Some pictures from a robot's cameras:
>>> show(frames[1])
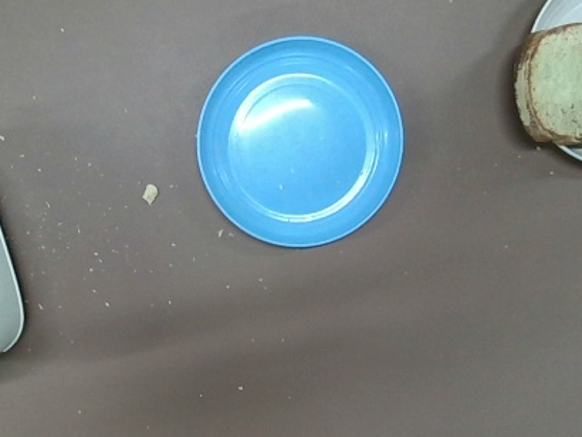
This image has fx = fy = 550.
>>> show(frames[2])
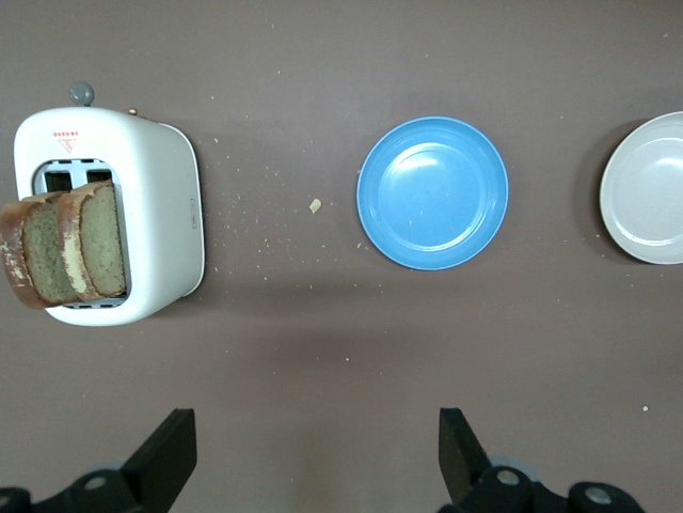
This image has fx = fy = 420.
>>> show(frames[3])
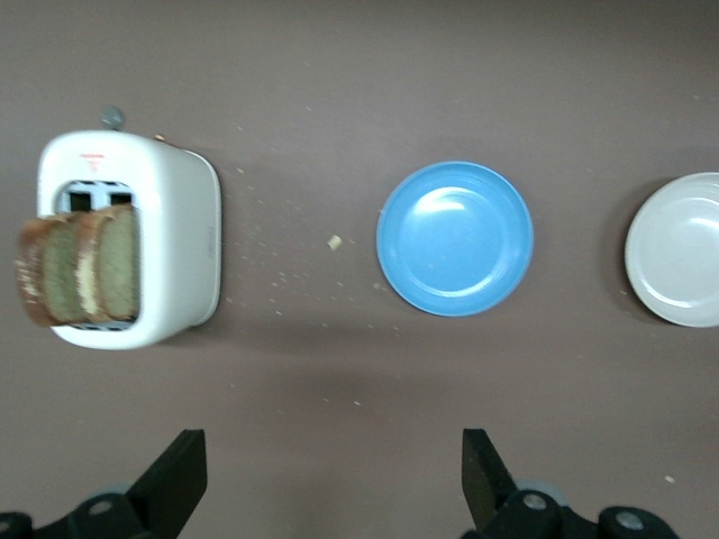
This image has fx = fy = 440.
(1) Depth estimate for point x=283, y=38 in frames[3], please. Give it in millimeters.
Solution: 559 millimeters
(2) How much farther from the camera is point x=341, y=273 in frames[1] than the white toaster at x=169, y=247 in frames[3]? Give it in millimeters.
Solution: 133 millimeters
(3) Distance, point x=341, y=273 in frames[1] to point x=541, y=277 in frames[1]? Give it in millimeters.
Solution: 211 millimeters
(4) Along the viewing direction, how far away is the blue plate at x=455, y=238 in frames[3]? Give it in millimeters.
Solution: 571 millimeters
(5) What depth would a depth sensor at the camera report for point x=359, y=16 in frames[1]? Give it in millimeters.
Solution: 557 millimeters
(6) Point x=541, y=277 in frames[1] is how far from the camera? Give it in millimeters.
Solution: 600 millimeters
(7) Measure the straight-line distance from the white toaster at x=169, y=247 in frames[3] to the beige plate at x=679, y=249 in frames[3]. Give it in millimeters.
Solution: 616 millimeters
